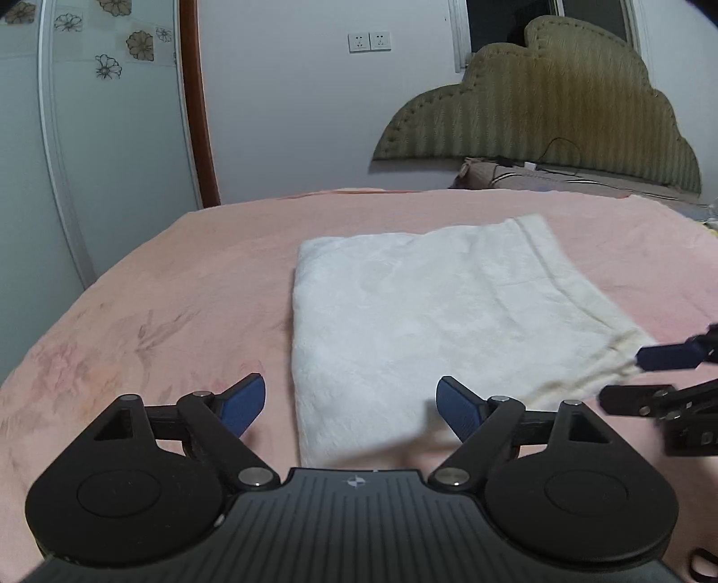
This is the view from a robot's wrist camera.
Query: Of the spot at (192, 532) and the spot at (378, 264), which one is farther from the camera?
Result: the spot at (378, 264)
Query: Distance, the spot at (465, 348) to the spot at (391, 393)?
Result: 0.061 metres
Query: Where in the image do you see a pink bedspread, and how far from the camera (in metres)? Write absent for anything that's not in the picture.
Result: (179, 292), 0.339 metres
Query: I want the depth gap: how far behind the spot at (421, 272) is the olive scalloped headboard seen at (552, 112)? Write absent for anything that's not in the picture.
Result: 0.912 metres
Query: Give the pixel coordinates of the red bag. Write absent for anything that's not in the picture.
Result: absent
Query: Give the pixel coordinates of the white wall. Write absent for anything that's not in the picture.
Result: (292, 112)
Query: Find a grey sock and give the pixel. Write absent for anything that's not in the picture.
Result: absent
